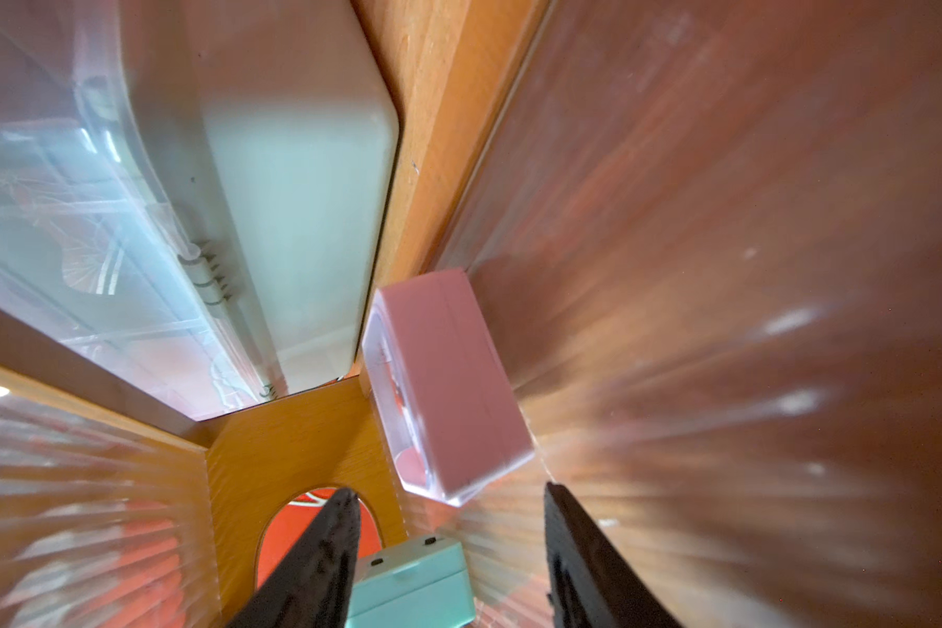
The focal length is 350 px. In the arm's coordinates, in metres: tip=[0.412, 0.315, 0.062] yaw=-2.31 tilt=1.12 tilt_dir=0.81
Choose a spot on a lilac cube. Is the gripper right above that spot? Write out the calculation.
Lilac cube: at (447, 381)
Going straight down, the gripper lands at: (574, 449)
Error right in the image ~ -0.015 m
Error up in the image ~ 0.027 m
Image right, in the arm's axes = (cos(yaw), sin(yaw)) = (cos(-2.31), sin(-2.31)) = (-0.674, -0.739)
Image up, in the arm's axes = (-sin(yaw), cos(yaw)) = (0.739, -0.674)
Move = error right * image right + error up * image up = -0.015 * (-0.674, -0.739) + 0.027 * (0.739, -0.674) = (0.030, -0.007) m
Goal = tip + move = (0.412, 0.315) + (0.030, -0.007) = (0.442, 0.308) m
Length of the move = sqrt(0.030**2 + (-0.007)**2) = 0.031 m
Lined up (within 0.02 m)? 0.031 >= 0.02, so no
